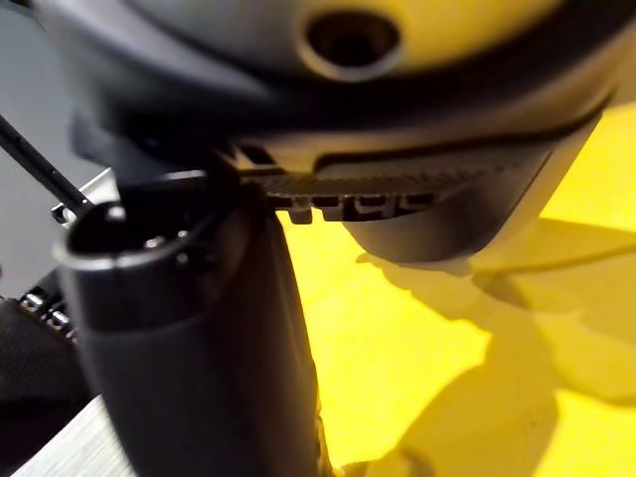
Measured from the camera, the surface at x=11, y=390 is 18.6 centimetres away.
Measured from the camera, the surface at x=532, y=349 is 13.3 centimetres away.
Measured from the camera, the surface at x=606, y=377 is 11.9 centimetres away.
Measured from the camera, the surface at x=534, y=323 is 13.8 centimetres away.
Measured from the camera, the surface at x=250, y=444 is 5.8 centimetres away.
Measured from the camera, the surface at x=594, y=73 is 4.9 centimetres away.
